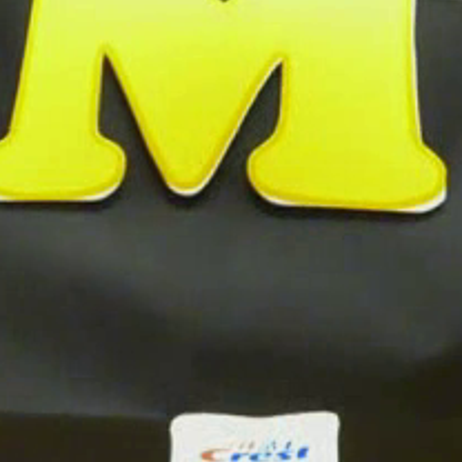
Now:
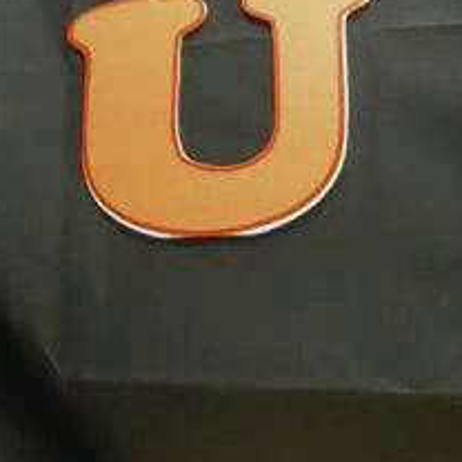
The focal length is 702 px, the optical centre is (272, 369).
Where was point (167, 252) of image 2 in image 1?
out of view
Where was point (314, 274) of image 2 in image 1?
out of view
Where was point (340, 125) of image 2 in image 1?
out of view
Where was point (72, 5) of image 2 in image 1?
out of view
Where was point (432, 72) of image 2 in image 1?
out of view
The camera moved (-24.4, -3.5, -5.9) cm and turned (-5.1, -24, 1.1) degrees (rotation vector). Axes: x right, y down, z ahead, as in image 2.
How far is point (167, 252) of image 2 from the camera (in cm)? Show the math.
In image 1: out of view, so can't triangulate
Depth by eye ~ 60.1 cm
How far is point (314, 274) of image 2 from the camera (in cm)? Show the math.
In image 1: out of view, so can't triangulate
Depth by eye ~ 57.8 cm
